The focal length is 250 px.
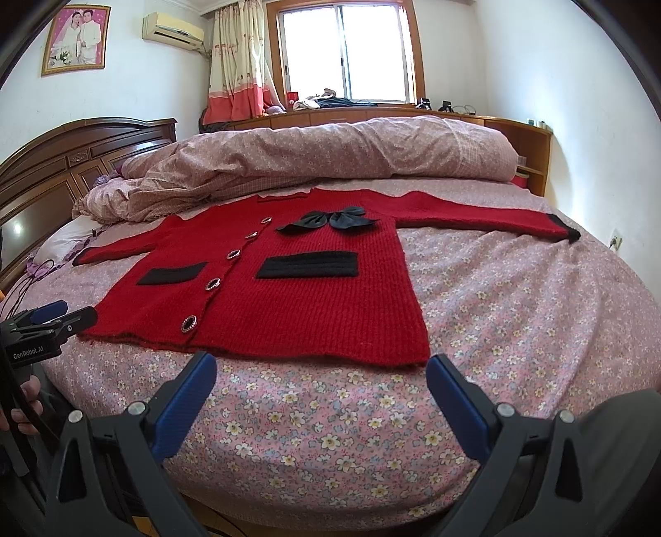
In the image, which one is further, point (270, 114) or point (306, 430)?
point (270, 114)

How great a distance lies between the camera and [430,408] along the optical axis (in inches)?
6.00

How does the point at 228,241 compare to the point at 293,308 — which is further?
the point at 228,241

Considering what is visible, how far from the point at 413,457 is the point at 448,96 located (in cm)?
306.1

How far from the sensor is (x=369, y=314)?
22.7 centimetres

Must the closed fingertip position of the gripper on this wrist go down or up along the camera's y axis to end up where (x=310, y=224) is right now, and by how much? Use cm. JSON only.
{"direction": "up", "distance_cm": 13.1}

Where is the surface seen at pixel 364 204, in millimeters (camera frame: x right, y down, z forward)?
(85, -147, 461)

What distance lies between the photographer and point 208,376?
98mm

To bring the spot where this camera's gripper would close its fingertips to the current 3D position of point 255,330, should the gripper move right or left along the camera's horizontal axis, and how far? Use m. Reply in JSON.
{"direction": "left", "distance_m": 0.059}

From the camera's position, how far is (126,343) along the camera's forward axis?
0.225 m

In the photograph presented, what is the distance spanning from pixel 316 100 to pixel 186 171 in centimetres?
212.5

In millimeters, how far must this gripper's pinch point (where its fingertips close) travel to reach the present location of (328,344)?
72

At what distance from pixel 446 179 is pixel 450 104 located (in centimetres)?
221.2

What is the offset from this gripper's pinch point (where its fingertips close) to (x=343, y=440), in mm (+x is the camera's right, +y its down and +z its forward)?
(15, 71, 17)

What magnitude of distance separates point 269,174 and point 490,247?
55.0cm

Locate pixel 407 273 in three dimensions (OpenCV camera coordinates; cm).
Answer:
(9.3, -0.9, 25.7)

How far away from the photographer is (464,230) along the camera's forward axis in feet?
1.178

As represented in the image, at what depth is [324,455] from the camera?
140 millimetres

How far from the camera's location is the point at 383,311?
0.226m

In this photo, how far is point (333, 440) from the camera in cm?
14.7

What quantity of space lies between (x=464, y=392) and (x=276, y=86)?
3.045 m

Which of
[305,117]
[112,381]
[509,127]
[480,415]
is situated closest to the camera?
[480,415]

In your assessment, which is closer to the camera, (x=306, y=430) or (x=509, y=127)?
(x=306, y=430)

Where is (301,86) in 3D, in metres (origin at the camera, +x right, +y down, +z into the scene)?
(-0.198, -2.183, 2.209)

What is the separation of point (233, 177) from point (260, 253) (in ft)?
1.315

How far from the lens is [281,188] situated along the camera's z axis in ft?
2.196

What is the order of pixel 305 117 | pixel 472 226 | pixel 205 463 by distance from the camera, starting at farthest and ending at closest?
pixel 305 117, pixel 472 226, pixel 205 463
